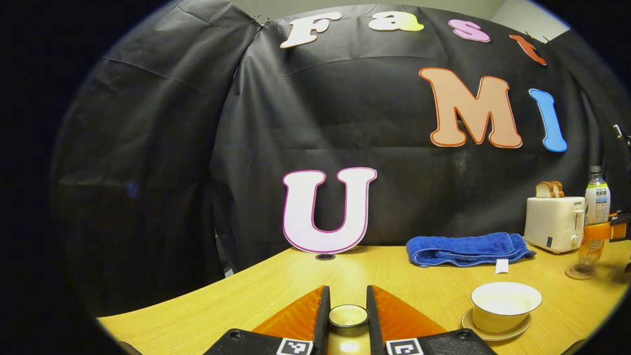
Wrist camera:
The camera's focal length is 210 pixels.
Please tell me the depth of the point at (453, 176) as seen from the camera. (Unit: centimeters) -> ~51.5 centimeters
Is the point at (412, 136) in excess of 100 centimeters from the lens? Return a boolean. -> false
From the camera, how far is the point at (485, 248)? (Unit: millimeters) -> ~369 millimeters
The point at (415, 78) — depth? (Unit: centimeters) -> ~54.7 centimeters
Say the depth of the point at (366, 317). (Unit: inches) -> ~3.8 inches
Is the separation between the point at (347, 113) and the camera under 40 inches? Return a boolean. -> true
